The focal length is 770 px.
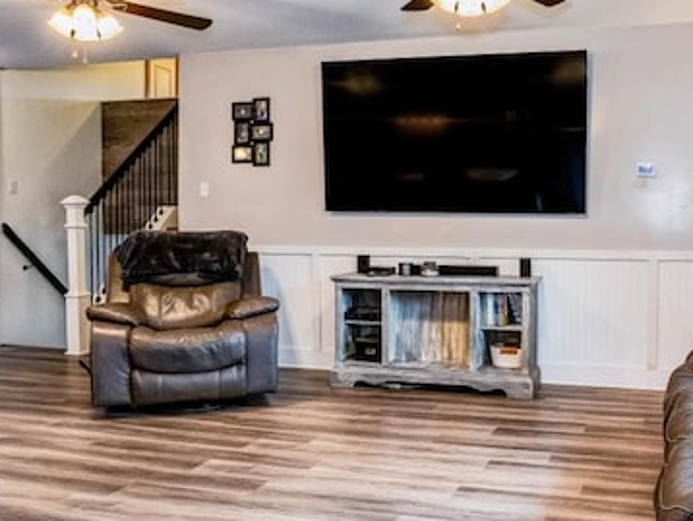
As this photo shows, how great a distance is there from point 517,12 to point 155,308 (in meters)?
2.87

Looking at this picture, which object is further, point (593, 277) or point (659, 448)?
point (593, 277)

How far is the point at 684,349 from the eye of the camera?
466 centimetres

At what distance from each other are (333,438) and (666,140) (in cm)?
275

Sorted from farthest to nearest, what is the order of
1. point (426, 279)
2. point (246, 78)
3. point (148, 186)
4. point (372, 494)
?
1. point (148, 186)
2. point (246, 78)
3. point (426, 279)
4. point (372, 494)

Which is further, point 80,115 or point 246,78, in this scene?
point 80,115

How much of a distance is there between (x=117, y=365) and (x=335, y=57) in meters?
2.54

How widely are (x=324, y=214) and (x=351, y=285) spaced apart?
797 mm

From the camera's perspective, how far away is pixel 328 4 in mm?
4422

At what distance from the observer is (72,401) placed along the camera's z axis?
4.98m

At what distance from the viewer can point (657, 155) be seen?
15.3 feet

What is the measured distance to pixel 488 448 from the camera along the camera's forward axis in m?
3.69

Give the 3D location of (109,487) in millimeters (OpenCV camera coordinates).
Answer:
(-976, 945, 3411)

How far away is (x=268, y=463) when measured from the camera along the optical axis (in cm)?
361

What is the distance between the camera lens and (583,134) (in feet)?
15.7

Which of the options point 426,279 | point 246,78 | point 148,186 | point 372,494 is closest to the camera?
point 372,494

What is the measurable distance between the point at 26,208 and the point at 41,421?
3.19 m

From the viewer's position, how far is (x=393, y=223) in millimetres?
5436

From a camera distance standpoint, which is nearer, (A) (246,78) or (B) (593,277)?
(B) (593,277)

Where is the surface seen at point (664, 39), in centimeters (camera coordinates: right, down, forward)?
(202, -140, 460)

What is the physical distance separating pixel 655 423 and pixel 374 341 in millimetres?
1906

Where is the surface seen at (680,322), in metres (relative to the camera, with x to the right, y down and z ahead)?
(2.12, 0.40, 4.67)

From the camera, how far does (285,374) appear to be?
5514mm
